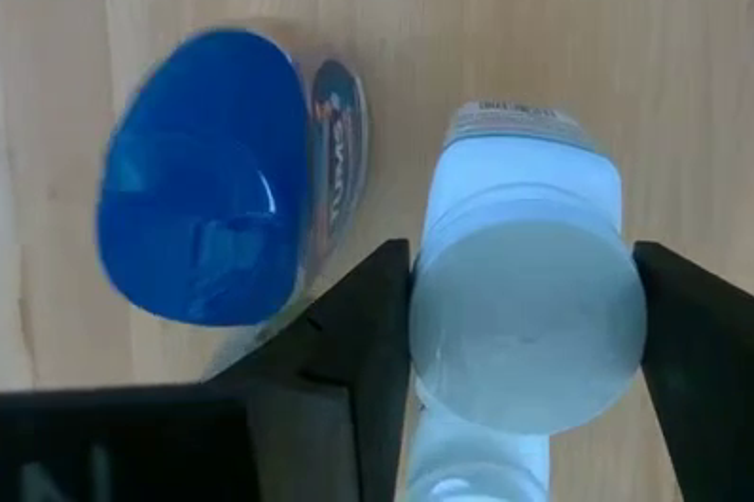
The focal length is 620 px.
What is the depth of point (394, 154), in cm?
21.5
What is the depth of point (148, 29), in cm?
24.8
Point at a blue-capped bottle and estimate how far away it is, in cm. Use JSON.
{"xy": [233, 179], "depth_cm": 12.3}
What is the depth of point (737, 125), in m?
0.251
